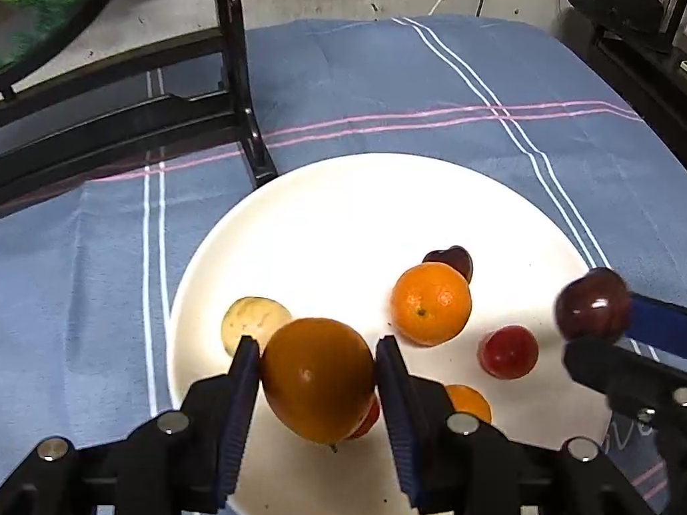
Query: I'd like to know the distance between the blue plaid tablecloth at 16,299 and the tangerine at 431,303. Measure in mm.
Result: 286 millimeters
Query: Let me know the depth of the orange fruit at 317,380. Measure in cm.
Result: 10.8 centimeters
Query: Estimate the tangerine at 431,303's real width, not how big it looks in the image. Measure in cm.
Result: 4.4 centimeters
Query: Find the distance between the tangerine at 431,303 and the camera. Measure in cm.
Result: 20.6 centimeters
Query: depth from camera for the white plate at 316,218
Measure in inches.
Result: 10.6 inches
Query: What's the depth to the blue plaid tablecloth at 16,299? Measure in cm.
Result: 24.4 centimeters
